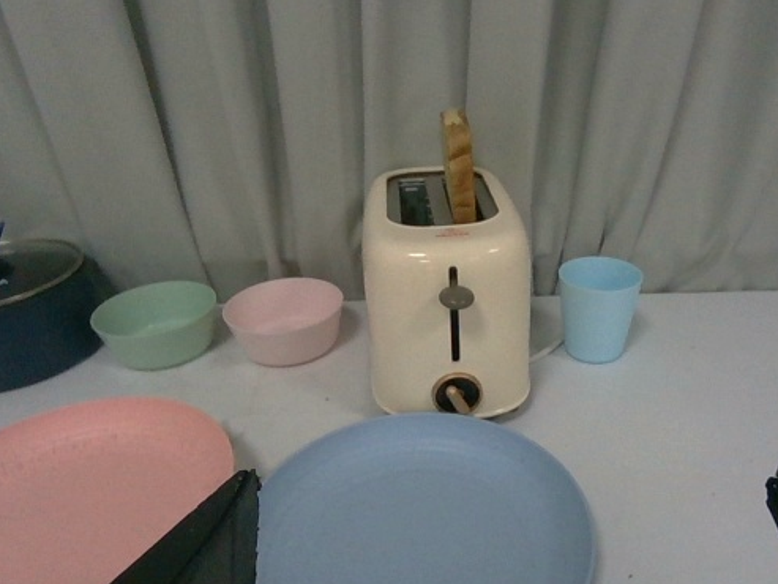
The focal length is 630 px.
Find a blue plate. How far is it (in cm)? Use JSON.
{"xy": [426, 550], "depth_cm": 40.8}
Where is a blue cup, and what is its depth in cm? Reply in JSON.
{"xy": [602, 310], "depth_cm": 57.1}
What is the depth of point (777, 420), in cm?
52.4
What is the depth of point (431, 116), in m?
0.604
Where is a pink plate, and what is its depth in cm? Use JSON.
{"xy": [51, 502], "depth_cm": 45.0}
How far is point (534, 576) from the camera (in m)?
0.386
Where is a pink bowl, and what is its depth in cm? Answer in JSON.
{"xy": [265, 310], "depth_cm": 67.0}
